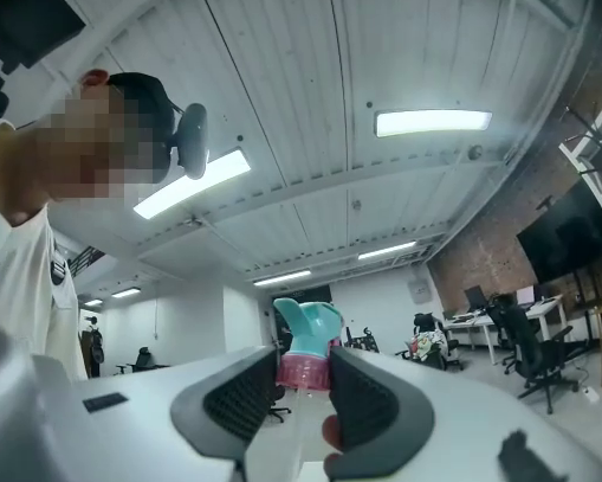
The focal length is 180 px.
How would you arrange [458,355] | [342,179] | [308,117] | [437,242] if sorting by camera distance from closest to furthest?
[308,117] < [342,179] < [458,355] < [437,242]

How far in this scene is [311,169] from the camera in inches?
75.67

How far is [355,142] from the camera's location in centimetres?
168.8

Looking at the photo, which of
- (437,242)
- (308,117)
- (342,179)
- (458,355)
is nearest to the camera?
(308,117)

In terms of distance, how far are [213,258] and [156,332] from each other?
2.053 meters

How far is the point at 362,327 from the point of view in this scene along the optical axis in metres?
4.241

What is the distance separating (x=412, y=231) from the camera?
3517 mm

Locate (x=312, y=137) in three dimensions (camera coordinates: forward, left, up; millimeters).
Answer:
(1602, -108, 983)

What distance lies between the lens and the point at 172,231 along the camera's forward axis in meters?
2.093

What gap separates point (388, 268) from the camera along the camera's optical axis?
183.56 inches

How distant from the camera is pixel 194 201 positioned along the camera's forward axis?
1.906 metres

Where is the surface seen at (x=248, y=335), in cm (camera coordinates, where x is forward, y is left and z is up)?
(335.1, 110.7, -196.6)

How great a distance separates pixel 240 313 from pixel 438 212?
175.94 inches

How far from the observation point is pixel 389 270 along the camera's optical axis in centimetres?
474.9

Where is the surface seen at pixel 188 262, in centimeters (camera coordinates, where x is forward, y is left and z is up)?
(298.0, 208.0, -35.7)

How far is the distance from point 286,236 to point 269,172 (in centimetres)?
128.0

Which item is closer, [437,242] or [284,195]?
[284,195]

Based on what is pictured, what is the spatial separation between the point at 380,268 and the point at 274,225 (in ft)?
11.105

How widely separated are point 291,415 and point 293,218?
10.262ft

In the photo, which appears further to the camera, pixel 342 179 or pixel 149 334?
pixel 149 334

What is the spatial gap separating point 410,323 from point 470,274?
2.020 metres

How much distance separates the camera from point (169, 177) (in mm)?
1529
